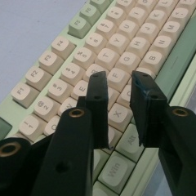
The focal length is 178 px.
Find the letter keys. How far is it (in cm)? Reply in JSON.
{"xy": [116, 77], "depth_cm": 14.7}
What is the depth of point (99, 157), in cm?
12.2
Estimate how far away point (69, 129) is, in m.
0.068
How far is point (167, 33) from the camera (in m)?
0.159
